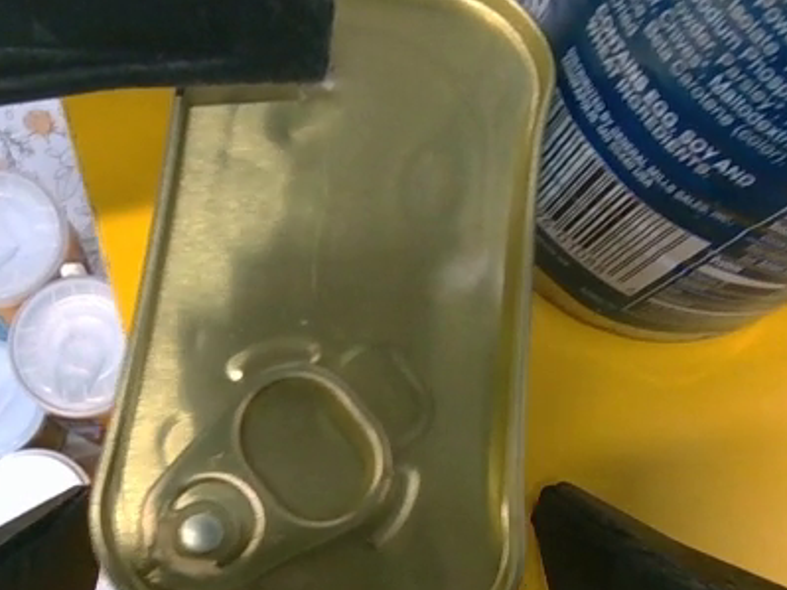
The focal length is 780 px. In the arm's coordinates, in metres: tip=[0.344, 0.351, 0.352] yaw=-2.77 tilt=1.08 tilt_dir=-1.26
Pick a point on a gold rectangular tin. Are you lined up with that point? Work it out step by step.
Gold rectangular tin: at (308, 494)
Spot straight below the gripper: (323, 500)
Error right in the image ≈ -0.008 m
Error up in the image ≈ -0.003 m
Image right, in the arm's axes = (cos(yaw), sin(yaw)) = (cos(-2.77), sin(-2.77)) = (-0.932, -0.363)
Image up, in the arm's axes = (-sin(yaw), cos(yaw)) = (0.363, -0.932)
Move = error right * image right + error up * image up = -0.008 * (-0.932, -0.363) + (-0.003) * (0.363, -0.932) = (0.006, 0.006) m
New position = tip + move = (0.344, 0.351) + (0.006, 0.006) = (0.350, 0.357) m
Distance to move = sqrt(0.006^2 + 0.006^2) = 0.008 m
Lined up (within 0.02 m)? 0.008 < 0.02, so yes
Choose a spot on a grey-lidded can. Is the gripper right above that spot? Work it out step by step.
Grey-lidded can: at (746, 147)
Spot straight below the gripper: (323, 500)
Error right in the image ≈ 0.047 m
Error up in the image ≈ 0.040 m
Image right, in the arm's axes = (cos(yaw), sin(yaw)) = (cos(-2.77), sin(-2.77)) = (-0.932, -0.363)
Image up, in the arm's axes = (-sin(yaw), cos(yaw)) = (0.363, -0.932)
Move = error right * image right + error up * image up = 0.047 * (-0.932, -0.363) + 0.040 * (0.363, -0.932) = (-0.029, -0.054) m
New position = tip + move = (0.344, 0.351) + (-0.029, -0.054) = (0.315, 0.297) m
Distance to move = sqrt((-0.029)^2 + (-0.054)^2) = 0.061 m
Lined up (within 0.02 m)? 0.061 >= 0.02, so no
